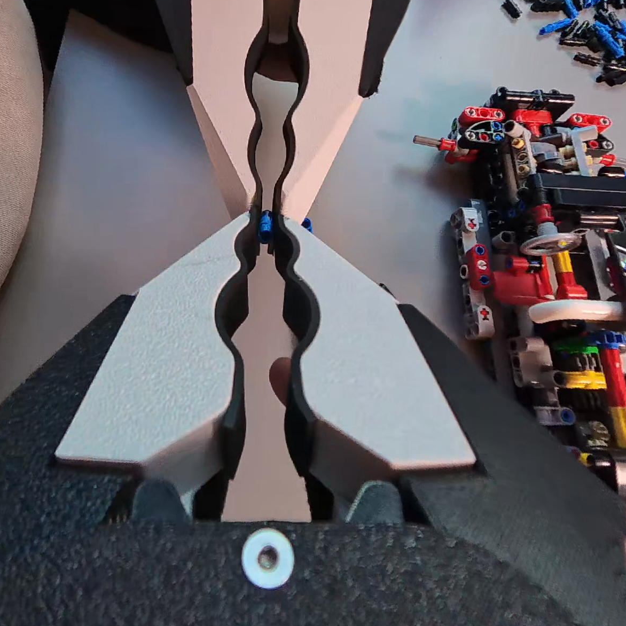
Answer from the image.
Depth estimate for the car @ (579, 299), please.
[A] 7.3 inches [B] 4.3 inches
[A] 7.3 inches
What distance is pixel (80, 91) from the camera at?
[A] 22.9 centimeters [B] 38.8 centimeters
[A] 22.9 centimeters
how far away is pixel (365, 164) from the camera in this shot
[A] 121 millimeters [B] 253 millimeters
[B] 253 millimeters
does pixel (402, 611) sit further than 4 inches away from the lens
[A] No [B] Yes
[A] No
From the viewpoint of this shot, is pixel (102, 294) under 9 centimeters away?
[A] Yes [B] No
[B] No
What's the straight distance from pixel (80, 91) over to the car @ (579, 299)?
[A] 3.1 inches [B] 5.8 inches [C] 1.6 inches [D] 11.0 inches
[D] 11.0 inches
